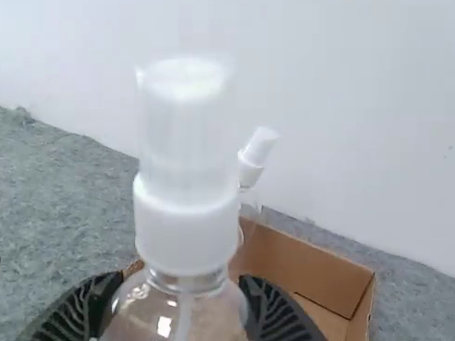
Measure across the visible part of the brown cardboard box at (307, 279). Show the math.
Real span ≈ 12.1 cm
Edge pixels: (254, 233), (367, 330)
Span in the image = √((367 - 254)² + (330 - 233)²) = 149 px
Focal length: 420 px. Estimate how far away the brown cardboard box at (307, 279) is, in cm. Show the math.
Depth = focal length × real span / span in the image = 420 × 12.1 / 149 = 34.1 cm
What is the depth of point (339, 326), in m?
0.357
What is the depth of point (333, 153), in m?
0.464
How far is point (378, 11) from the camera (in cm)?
39.4
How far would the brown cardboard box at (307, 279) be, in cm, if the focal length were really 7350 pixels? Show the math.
Depth = focal length × real span / span in the image = 7350 × 12.1 / 149 = 596.9 cm
